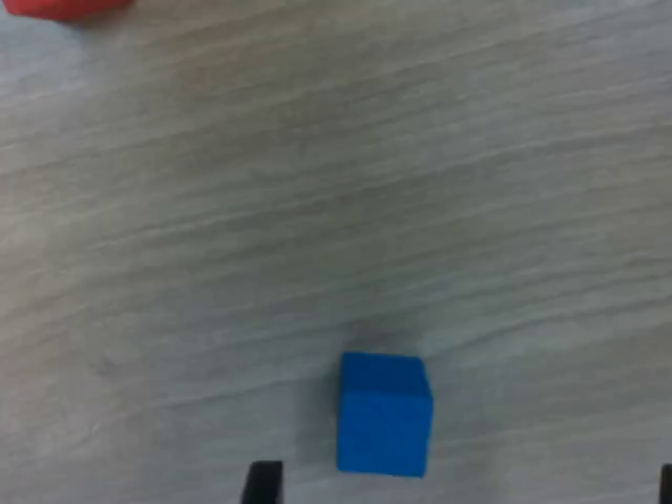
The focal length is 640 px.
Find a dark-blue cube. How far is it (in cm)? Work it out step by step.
Location: (385, 393)
Endpoints: (383, 474), (388, 355)
Size in the image = √((388 − 383)² + (474 − 355)²) = 119 px
Actual size ≈ 3.5 cm
Distance from the camera = focal length × actual size / size in the image = 640 × 3.5 / 119 = 18.8 cm
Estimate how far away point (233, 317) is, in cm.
19.7
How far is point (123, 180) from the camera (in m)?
0.187
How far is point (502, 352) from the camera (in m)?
0.200
